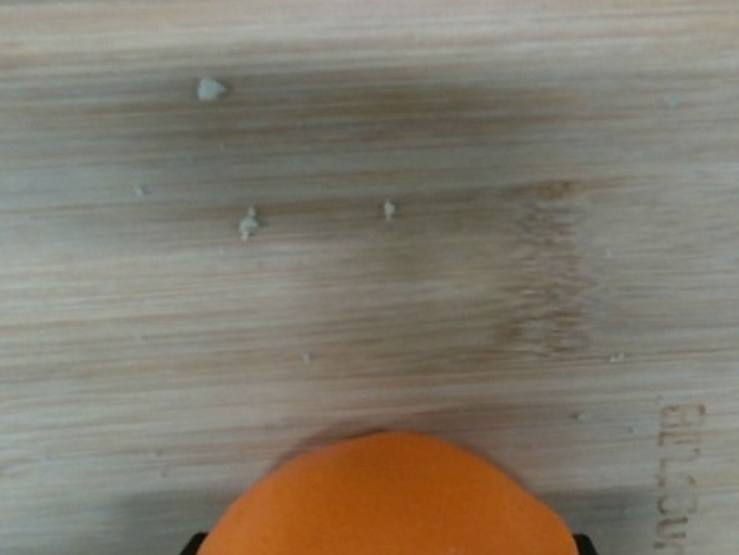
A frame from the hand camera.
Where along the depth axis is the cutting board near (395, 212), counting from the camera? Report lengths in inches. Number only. 5
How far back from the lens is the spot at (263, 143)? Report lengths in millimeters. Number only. 128
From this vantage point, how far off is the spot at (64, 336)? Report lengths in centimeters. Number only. 14
